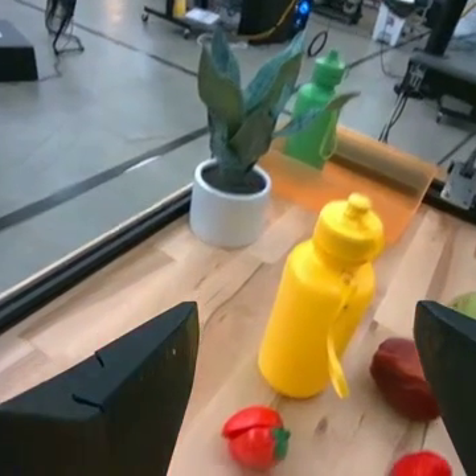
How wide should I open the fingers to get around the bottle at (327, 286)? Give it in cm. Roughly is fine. about 7 centimetres
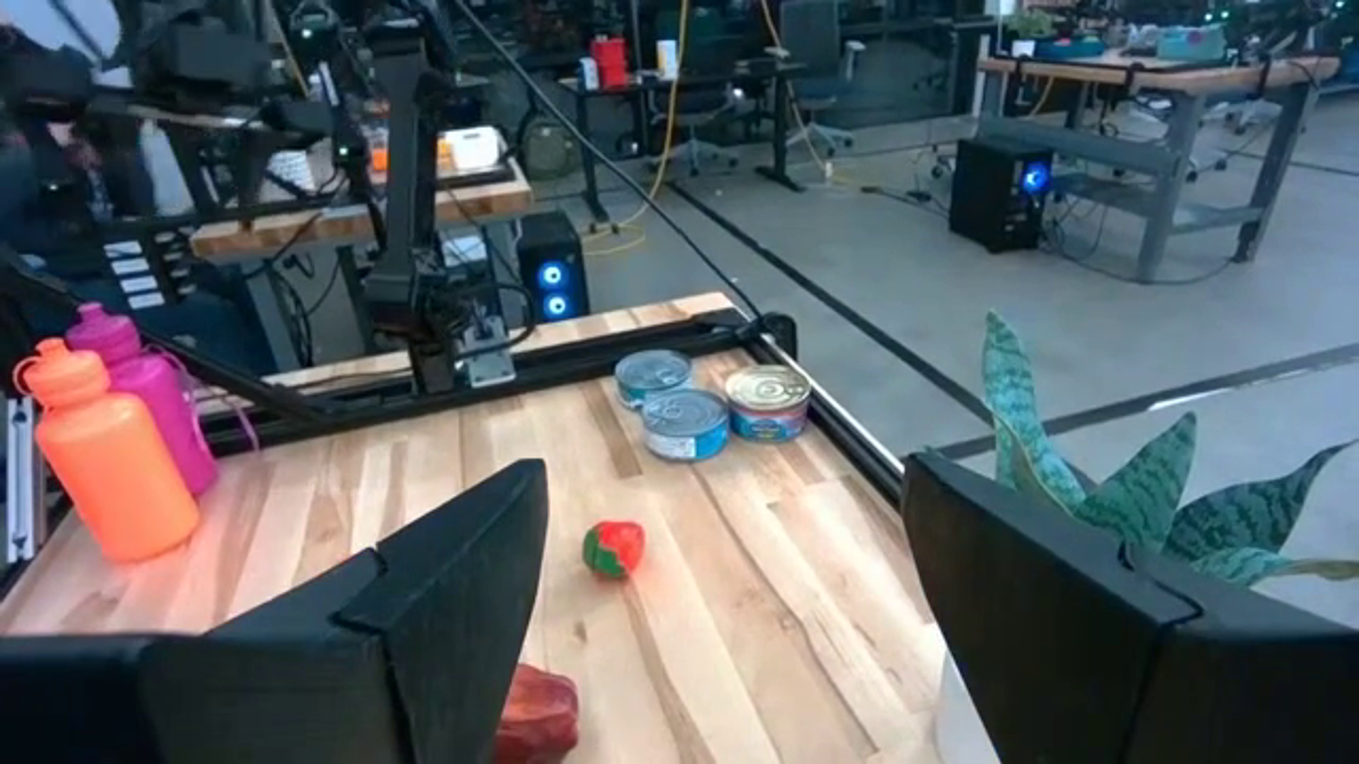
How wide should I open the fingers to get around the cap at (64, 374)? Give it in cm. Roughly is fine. about 5 centimetres
